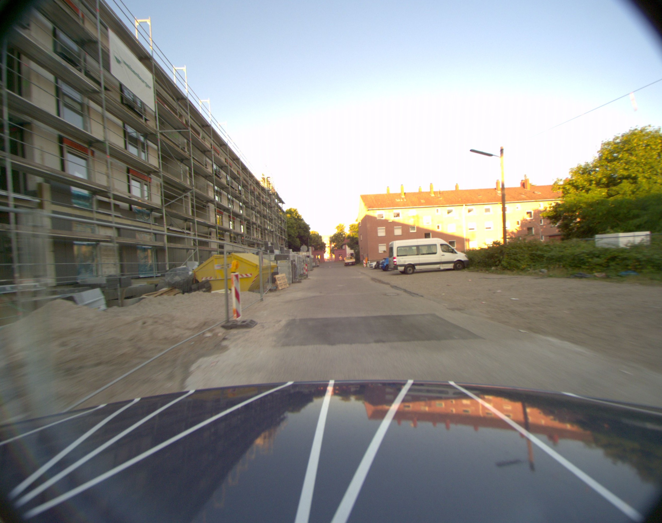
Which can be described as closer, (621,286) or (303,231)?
(621,286)

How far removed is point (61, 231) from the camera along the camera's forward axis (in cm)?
857

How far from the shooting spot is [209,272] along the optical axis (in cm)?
1208

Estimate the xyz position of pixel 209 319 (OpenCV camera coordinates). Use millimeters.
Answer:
(-3642, 1630, 6917)

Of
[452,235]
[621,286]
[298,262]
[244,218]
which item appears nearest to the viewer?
[621,286]

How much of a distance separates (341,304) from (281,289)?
17.5 ft

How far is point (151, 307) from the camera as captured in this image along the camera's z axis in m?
9.72

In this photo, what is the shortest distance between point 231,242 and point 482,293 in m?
22.5

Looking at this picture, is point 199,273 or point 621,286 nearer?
point 621,286

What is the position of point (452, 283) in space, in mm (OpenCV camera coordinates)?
(5987, 935, 11538)

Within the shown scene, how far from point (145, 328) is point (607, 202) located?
24135 mm

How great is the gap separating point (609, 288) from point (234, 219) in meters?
26.9

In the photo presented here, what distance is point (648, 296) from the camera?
20.8ft

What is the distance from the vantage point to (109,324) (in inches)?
199

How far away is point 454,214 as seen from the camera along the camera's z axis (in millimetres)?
39519

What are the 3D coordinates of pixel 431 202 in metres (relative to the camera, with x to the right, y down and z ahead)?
(16.85, -10.54, 39.63)

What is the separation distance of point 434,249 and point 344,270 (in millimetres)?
10791

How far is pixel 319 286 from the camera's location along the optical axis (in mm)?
14324

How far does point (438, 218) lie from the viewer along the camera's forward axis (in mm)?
39433

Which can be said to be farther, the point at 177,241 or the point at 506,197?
the point at 506,197

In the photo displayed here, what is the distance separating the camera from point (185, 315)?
7.50 metres

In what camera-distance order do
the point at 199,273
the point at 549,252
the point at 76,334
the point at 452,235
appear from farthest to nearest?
1. the point at 452,235
2. the point at 549,252
3. the point at 199,273
4. the point at 76,334

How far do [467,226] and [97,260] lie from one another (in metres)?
44.9
